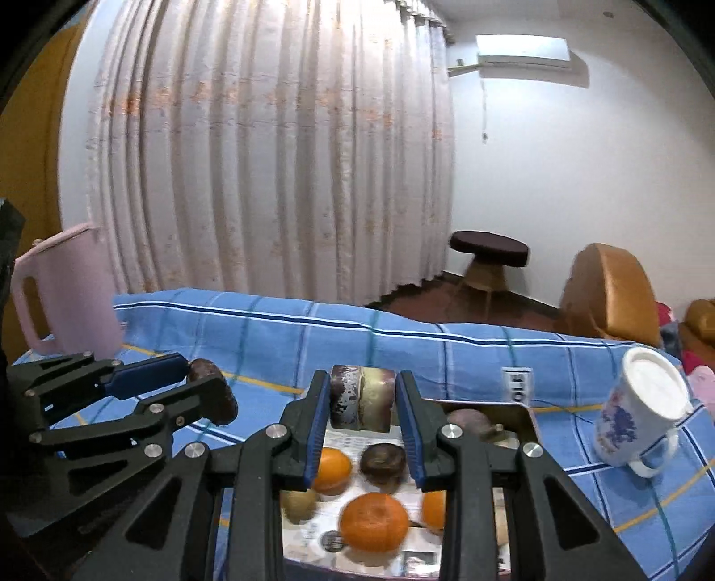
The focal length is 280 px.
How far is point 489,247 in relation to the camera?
5.352ft

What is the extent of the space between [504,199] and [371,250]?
4.175ft

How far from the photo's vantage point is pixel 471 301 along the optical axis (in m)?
1.97

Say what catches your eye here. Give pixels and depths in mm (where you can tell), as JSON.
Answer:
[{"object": "printed white mug", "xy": [639, 416]}, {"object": "small greenish-brown fruit", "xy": [300, 505], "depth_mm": 150}, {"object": "shallow metal tray", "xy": [521, 414], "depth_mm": 199}, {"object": "dark round fruit", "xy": [383, 463], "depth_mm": 179}, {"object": "pink jug", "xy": [63, 291]}, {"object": "blue checked cloth", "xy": [277, 331], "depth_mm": 301}]

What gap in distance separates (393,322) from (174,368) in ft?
0.73

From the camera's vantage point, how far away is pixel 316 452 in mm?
78

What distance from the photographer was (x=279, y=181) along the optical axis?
108.0 centimetres

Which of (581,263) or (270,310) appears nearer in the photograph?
(270,310)

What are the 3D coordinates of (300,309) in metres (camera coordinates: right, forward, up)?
(-0.071, 0.316, -0.002)

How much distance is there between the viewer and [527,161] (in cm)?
165.9

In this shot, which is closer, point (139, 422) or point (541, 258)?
point (139, 422)

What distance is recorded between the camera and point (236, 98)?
0.77 meters

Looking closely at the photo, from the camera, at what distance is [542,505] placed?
4.3 centimetres

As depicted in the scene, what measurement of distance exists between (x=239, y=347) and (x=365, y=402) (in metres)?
0.24

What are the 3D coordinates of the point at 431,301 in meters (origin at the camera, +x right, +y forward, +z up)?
(0.546, 2.075, 0.054)

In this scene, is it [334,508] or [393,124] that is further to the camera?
[393,124]

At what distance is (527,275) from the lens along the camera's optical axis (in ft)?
6.58

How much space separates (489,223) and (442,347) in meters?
2.20
